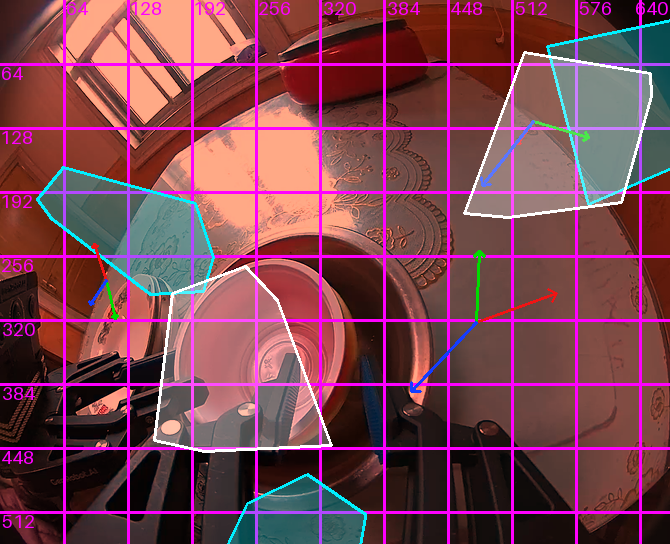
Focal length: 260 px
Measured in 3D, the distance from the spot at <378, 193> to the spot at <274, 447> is 24.0 centimeters.
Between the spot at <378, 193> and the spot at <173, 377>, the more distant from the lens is the spot at <378, 193>.
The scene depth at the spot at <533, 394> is 11.5 centimeters.
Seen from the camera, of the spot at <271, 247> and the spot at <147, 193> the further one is the spot at <147, 193>.
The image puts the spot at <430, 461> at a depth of 5.3 centimeters.
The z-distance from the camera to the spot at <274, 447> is 6.5 centimeters.
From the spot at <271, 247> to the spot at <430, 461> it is 16.2 centimeters.
